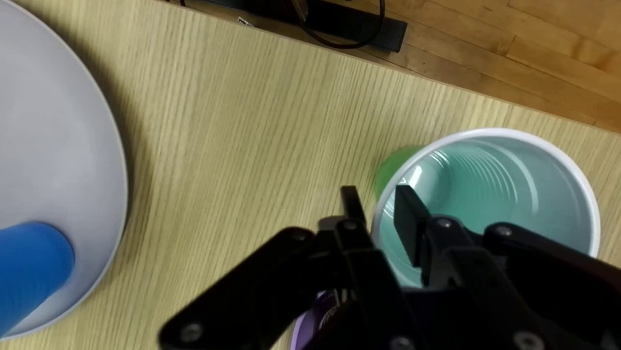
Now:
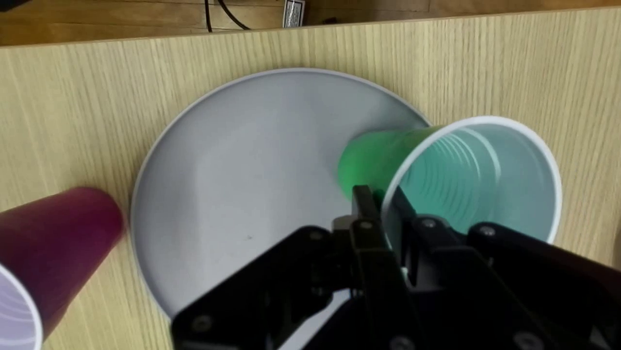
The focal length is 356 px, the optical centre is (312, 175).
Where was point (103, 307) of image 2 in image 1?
out of view
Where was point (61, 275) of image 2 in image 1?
out of view
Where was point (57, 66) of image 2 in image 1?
out of view
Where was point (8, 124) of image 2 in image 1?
out of view
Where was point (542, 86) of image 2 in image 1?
[245, 77]
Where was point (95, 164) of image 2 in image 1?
out of view
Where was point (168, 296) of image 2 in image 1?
out of view
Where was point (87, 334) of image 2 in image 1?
out of view
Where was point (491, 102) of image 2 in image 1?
[191, 75]
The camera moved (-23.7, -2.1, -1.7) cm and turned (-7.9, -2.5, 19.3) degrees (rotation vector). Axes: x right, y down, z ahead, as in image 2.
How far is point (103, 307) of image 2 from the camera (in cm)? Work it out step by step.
Match in image 1: out of view, so can't triangulate
Estimated depth ≈ 32.0 cm
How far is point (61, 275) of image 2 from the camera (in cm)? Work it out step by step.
Match in image 1: out of view, so can't triangulate
Estimated depth ≈ 20.8 cm
